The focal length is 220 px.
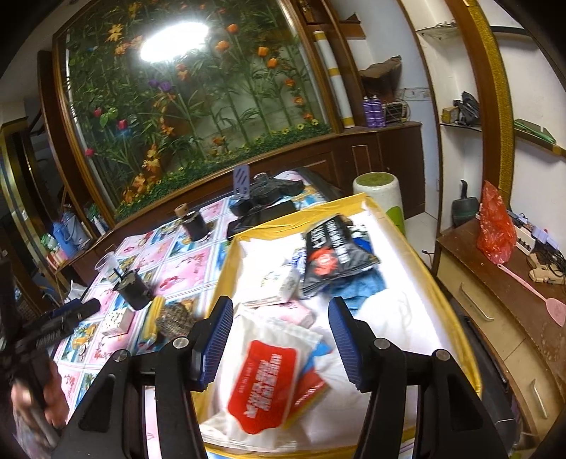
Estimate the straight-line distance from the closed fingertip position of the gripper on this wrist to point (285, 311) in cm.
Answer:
9.9

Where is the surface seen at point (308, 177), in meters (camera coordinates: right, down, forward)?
(0.087, -0.197, 0.616)

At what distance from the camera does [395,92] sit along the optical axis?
116.4 centimetres

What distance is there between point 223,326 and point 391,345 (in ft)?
0.245

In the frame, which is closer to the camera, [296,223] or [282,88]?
[296,223]

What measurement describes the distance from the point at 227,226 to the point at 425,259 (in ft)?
4.087

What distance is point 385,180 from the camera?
1087mm

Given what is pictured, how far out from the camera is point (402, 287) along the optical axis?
211 millimetres

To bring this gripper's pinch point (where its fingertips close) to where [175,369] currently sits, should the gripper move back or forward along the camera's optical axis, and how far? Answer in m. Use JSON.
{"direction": "back", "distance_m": 0.070}

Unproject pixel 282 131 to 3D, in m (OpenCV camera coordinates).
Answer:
(0.020, -0.767, 1.336)

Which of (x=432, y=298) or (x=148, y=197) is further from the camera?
(x=148, y=197)

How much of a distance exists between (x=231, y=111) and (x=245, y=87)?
0.635 ft

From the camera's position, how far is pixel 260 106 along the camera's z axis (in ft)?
4.068

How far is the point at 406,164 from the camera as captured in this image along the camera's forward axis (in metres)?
1.286

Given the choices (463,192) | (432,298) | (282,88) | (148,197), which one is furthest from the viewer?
(148,197)

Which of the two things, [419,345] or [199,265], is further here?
[199,265]

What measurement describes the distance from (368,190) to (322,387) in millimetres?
1113

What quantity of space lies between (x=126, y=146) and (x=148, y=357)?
1.684 meters

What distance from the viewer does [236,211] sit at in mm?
553

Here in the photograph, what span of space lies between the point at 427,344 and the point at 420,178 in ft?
5.407

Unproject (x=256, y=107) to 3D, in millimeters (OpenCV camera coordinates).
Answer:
(-150, -913, 1241)

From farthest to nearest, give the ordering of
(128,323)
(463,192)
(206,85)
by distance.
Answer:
(206,85), (463,192), (128,323)

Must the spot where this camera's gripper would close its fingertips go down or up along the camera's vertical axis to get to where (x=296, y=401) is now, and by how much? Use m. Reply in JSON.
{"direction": "down", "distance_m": 0.090}

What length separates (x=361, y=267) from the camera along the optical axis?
0.182m

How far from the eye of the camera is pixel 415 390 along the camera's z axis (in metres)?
0.123

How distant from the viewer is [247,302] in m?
0.243

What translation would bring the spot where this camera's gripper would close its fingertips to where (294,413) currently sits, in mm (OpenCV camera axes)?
(11, 99, 5)
